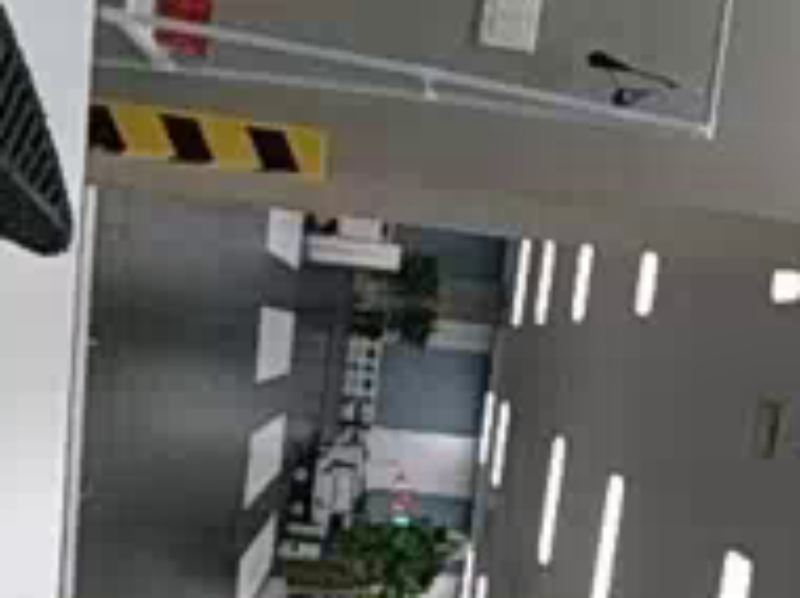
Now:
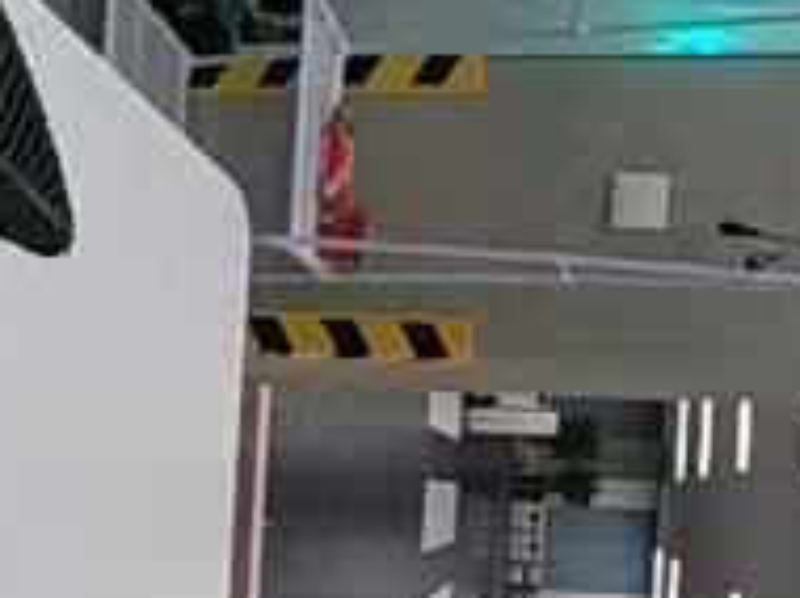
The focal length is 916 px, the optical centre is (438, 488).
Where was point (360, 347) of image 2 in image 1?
[200, 151]
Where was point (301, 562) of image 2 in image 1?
[129, 383]
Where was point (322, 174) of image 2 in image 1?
out of view
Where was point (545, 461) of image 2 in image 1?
[384, 297]
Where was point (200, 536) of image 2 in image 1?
[37, 329]
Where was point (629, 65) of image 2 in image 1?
out of view
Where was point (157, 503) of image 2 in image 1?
out of view
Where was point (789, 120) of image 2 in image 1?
out of view
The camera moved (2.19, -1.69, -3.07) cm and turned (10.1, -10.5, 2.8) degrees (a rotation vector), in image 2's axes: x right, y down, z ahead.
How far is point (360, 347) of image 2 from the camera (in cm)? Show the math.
Same point in image 1: (200, 151)
Lens distortion: small
Corrected for the turn = (200, 151) rotated by (-10.1, 10.5, -2.8) degrees = (369, 339)
Shift in x = 369 - 360 = 9 px, too small to triangulate
Depth by eye ≈ 217.4 cm
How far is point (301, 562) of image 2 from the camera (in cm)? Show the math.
Same point in image 1: (129, 383)
Lens distortion: small
Corrected for the turn = (129, 383) rotated by (-10.1, 10.5, -2.8) degrees = (307, 557)
Shift in x = 307 - 301 = 6 px, too small to triangulate
Depth by eye ≈ 373.5 cm
